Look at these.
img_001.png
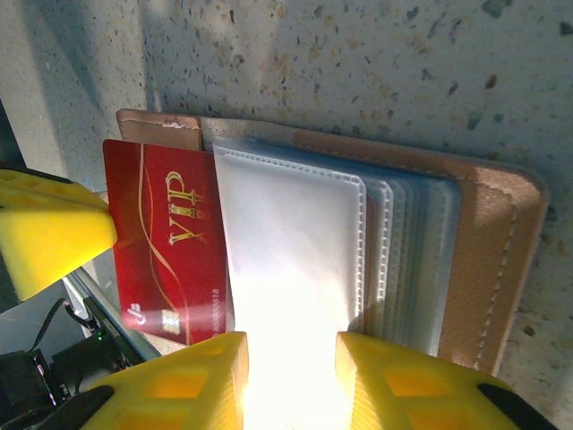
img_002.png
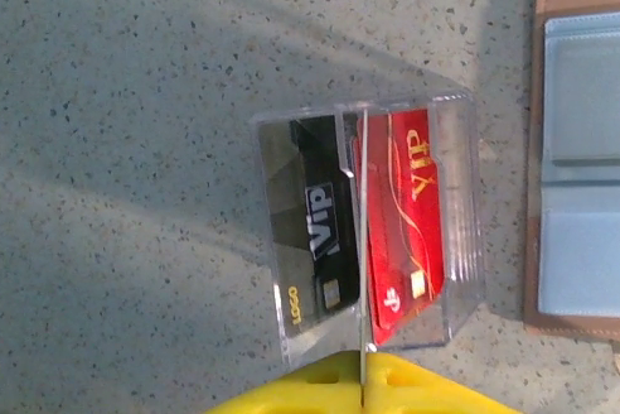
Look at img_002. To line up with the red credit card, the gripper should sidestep right.
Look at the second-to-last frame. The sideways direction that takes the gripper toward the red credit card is left.
